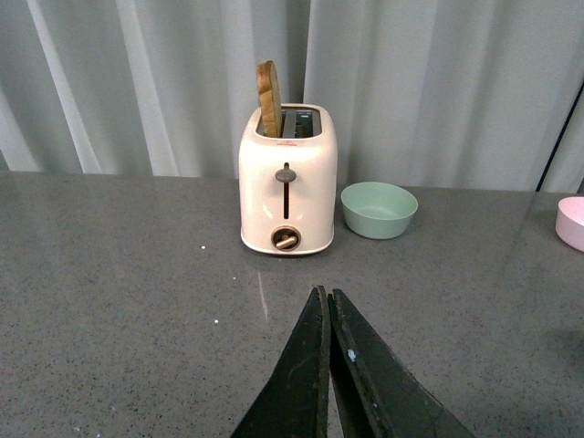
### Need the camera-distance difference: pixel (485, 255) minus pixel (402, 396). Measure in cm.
Approximately 47.3 cm

